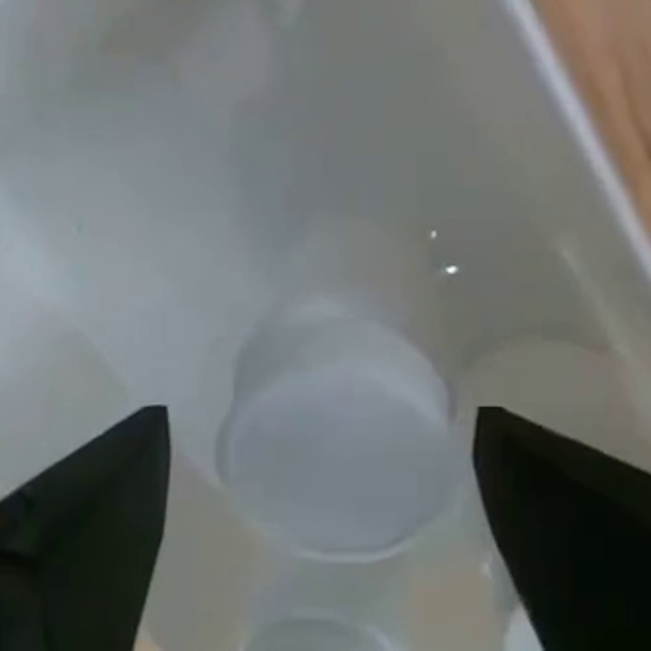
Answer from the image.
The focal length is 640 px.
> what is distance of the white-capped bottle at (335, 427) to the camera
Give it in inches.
About 3.7 in
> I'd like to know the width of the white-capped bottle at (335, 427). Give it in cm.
About 3.5 cm
